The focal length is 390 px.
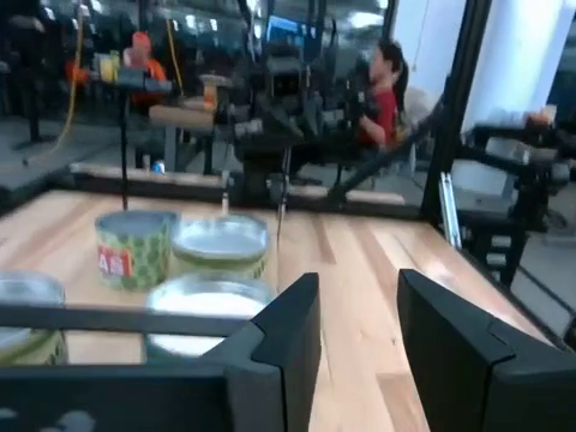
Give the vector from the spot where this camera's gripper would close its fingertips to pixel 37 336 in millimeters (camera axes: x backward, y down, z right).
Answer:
(-58, 29, -122)

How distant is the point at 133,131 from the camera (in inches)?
105.10

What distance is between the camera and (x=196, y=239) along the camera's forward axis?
0.263 metres

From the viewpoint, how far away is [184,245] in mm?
253

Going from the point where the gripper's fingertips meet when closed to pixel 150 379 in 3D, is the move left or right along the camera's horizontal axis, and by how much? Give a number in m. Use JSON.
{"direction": "left", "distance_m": 0.032}

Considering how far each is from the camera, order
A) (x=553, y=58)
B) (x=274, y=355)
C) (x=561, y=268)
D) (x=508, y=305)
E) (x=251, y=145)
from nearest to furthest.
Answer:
(x=274, y=355) → (x=508, y=305) → (x=251, y=145) → (x=561, y=268) → (x=553, y=58)

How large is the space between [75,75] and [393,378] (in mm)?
3616

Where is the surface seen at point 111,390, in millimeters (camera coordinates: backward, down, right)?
(-37, 16, -16)

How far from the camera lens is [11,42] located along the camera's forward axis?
309.9 centimetres

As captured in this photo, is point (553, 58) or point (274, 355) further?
point (553, 58)

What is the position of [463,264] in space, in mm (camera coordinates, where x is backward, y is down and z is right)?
(-607, 79, 286)

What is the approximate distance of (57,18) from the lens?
321.8 cm

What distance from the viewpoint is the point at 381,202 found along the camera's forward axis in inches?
32.78

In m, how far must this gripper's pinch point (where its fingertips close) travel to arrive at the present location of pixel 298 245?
0.500

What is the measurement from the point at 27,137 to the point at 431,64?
3.726 m

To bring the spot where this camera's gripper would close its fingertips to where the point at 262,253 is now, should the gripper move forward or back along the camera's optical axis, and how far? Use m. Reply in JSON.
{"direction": "forward", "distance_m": 0.164}

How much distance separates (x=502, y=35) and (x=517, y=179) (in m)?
3.194

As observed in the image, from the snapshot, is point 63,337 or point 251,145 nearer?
point 63,337

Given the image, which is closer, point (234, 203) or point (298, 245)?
point (298, 245)

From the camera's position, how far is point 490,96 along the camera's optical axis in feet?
11.200

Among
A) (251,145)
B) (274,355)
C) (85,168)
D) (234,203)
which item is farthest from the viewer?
(85,168)

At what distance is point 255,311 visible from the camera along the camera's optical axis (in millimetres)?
185

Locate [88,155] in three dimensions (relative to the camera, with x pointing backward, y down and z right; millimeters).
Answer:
(-3255, -486, -1594)

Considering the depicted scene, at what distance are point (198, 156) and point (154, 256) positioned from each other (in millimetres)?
1982

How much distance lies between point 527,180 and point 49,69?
3.554 metres

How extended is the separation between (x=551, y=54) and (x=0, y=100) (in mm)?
5000

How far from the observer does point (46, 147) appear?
3.406 m
